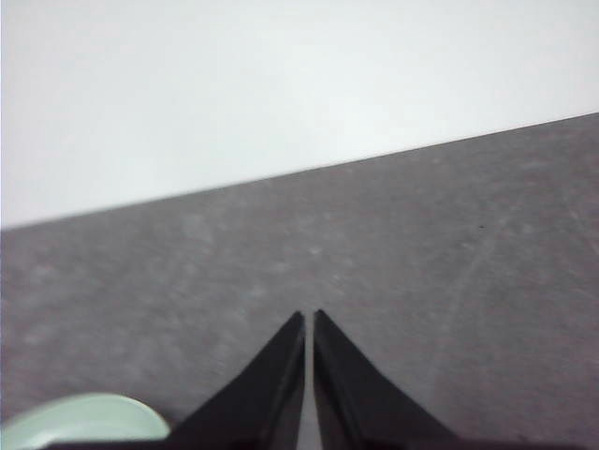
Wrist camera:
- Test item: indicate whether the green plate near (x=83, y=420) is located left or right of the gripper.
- left
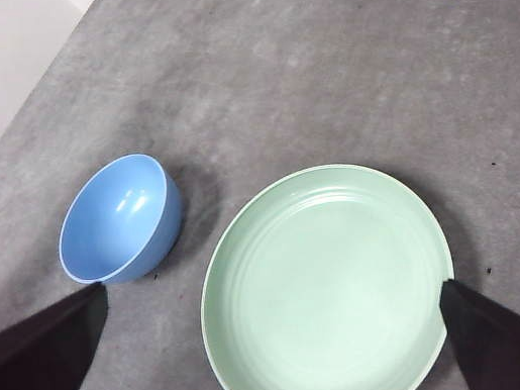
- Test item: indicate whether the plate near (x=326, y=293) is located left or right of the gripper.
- right
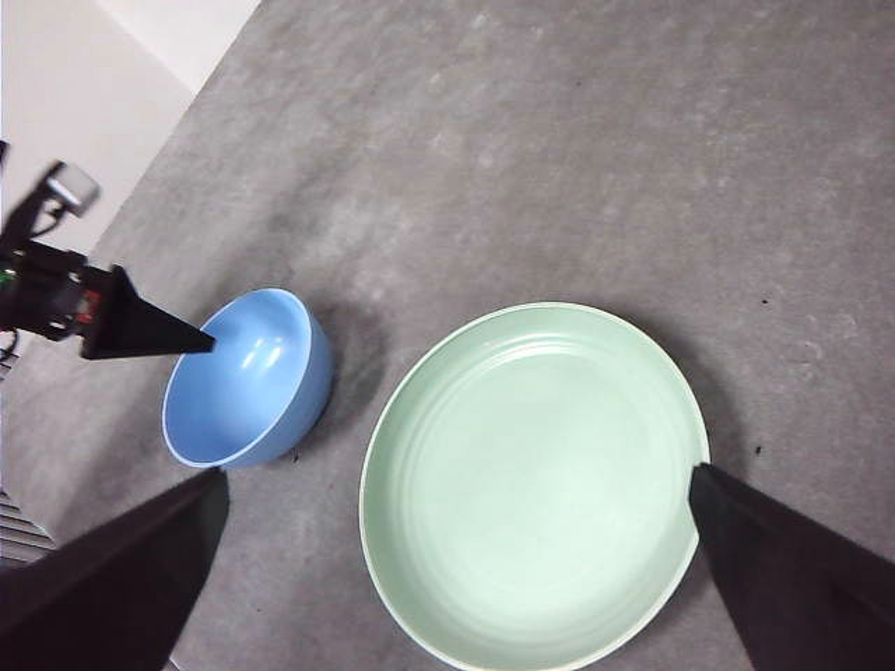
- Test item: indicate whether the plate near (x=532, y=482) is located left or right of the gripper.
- right
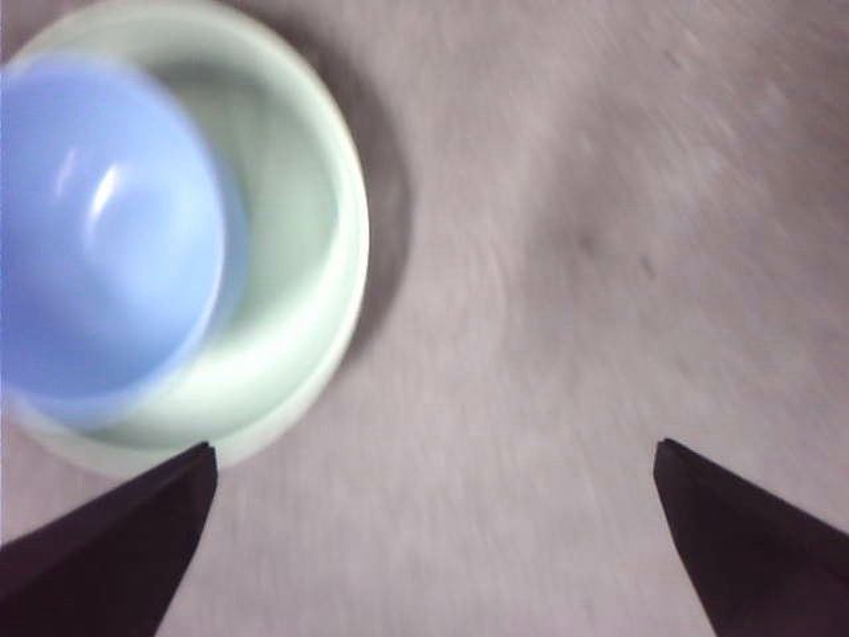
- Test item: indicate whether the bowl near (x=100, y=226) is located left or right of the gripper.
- left
